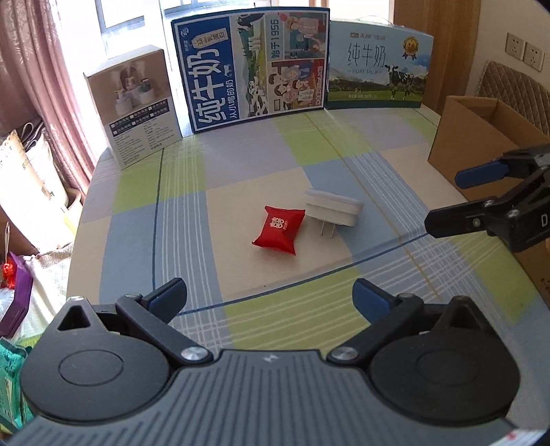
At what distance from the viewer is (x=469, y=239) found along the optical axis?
274 mm

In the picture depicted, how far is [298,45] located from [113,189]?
0.409m

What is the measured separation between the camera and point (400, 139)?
1.418ft

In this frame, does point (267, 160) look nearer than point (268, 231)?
No

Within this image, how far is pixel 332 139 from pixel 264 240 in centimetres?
25.6

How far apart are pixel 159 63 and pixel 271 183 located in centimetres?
27.1

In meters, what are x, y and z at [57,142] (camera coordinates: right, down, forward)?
(-1.138, -0.406, 0.975)

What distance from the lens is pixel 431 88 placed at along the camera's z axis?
0.686 m

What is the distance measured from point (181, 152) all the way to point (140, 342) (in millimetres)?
410

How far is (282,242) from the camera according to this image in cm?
26.5

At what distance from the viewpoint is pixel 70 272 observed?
0.854 ft

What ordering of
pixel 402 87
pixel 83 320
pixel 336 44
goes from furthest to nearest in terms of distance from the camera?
pixel 402 87
pixel 336 44
pixel 83 320

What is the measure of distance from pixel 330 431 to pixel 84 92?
1.538m

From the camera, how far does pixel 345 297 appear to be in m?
0.241

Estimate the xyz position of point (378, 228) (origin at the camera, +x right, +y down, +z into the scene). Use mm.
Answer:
(133, 13, 296)

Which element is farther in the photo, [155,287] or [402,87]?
[402,87]

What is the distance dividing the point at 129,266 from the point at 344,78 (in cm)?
51.2

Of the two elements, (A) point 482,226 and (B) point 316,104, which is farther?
(B) point 316,104

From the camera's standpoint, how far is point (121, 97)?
32.3 centimetres

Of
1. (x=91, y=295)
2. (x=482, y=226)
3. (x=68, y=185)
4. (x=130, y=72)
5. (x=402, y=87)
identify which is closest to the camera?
(x=482, y=226)

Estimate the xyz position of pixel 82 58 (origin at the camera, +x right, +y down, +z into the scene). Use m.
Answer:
(-1.024, -0.873, 0.907)

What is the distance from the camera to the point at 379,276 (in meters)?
0.254

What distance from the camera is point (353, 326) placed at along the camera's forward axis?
0.720ft
